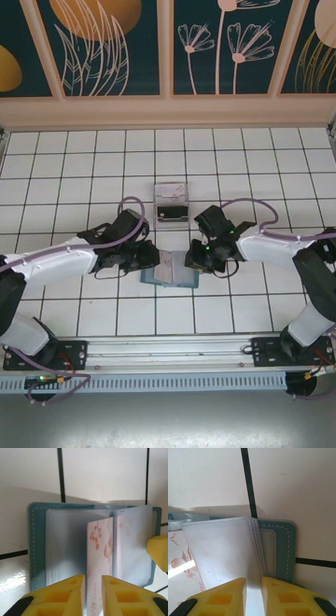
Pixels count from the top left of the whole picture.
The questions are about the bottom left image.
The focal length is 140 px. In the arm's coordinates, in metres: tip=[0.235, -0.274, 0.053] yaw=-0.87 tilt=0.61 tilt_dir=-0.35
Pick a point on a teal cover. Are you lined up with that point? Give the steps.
Teal cover: pixel (36, 539)
Spot straight below the gripper: (73, 564)
Offset right in the picture: about -0.028 m
Offset up in the picture: about 0.025 m
Picture right, in the arm's axes = (cos(yaw), sin(yaw)) = (cos(-0.87), sin(-0.87)) = (0.645, -0.764)
Picture up, in the arm's axes = (-sin(yaw), cos(yaw)) = (0.764, 0.645)
Move = offset right * picture right + offset up * picture up = -0.028 * (0.645, -0.764) + 0.025 * (0.764, 0.645) = (0.001, 0.038) m
New position = tip + move = (0.235, -0.274) + (0.001, 0.038) = (0.236, -0.236) m
Distance to move = sqrt(0.001^2 + 0.038^2) = 0.038 m
Lined up (within 0.02 m)? 0.038 >= 0.02, so no
